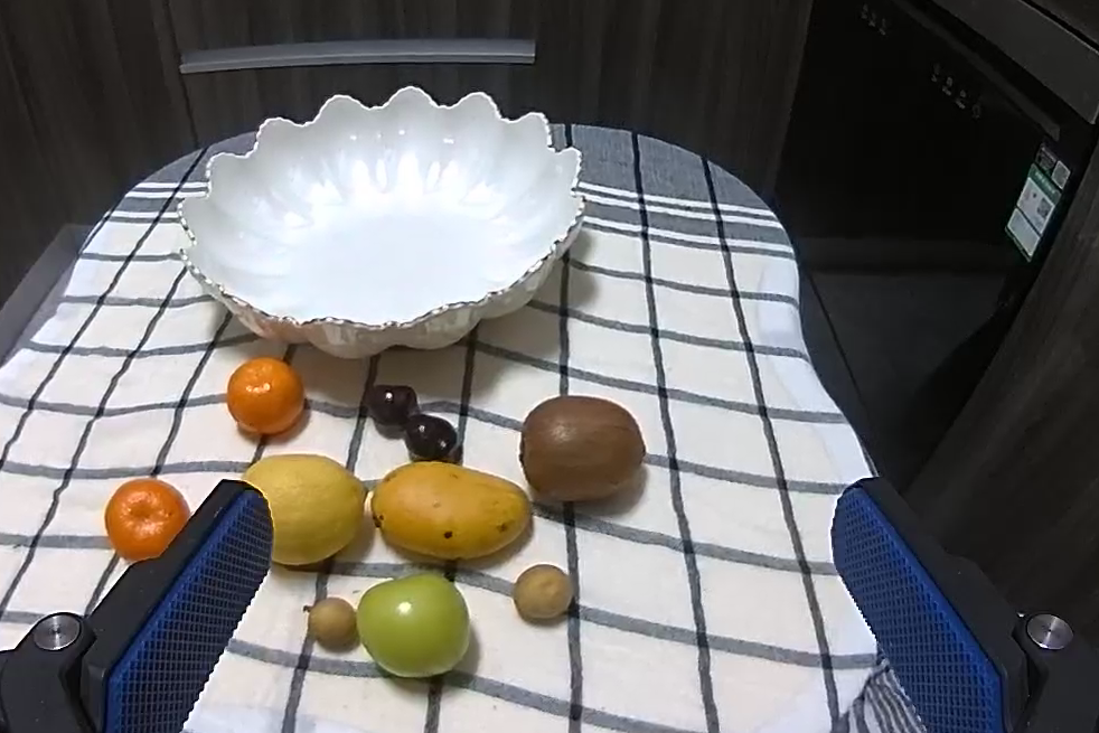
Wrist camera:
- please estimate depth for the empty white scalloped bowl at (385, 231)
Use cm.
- Depth: 52.8 centimeters.
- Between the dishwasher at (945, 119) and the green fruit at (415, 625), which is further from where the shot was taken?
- It would be the dishwasher.
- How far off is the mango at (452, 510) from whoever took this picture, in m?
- Looks like 0.308 meters.
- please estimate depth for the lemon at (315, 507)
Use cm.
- 29.0 centimeters, roughly.
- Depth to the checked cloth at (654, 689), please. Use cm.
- That's 27.1 centimeters.
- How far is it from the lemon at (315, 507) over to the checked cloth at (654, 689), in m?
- About 0.175 meters apart.
